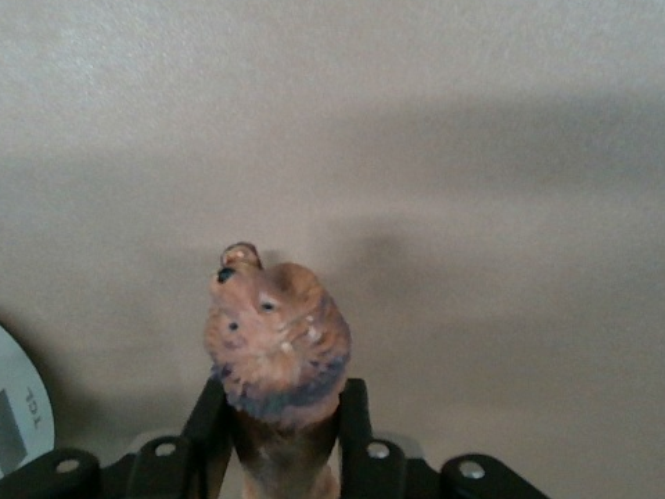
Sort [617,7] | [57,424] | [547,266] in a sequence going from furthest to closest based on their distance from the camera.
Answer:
[57,424] → [547,266] → [617,7]

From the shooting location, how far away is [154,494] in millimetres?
100

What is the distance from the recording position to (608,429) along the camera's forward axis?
205mm

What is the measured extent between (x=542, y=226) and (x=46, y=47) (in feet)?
0.577

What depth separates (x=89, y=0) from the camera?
0.545ft

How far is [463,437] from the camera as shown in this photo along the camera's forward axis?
208 millimetres

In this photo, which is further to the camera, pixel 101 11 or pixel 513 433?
pixel 513 433

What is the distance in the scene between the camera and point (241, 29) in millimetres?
168

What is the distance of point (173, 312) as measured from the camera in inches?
7.73

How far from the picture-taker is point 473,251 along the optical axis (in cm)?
18.7

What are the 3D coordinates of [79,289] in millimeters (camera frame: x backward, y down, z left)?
(-195, 15, 93)

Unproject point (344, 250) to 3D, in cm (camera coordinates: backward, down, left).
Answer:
(-18.8, 0.0, -0.4)

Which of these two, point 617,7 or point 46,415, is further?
point 46,415

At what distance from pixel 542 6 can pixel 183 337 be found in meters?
0.165

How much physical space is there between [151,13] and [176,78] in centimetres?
2.1

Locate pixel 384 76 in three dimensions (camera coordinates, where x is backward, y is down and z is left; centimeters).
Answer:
(-17.1, -5.5, -1.7)

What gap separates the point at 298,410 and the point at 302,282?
29 millimetres

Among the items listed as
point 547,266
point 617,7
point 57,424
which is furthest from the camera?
point 57,424

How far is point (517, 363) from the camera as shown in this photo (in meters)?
0.199

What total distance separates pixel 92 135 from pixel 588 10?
165 millimetres

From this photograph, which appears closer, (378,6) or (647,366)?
(378,6)

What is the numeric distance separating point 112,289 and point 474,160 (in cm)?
13.6

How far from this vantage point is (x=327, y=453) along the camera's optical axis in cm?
14.3
